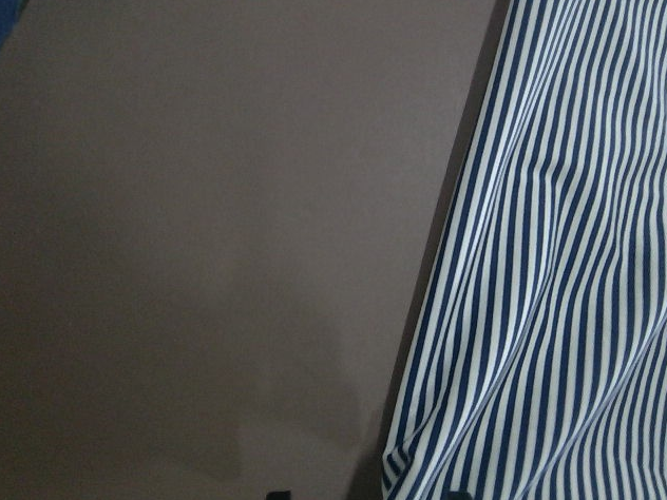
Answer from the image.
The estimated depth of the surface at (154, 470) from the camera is 17.6 centimeters.
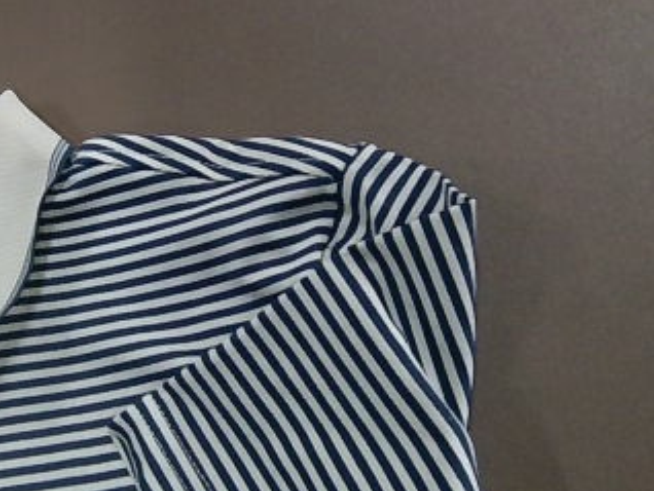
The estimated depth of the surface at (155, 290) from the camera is 33.7 centimeters.
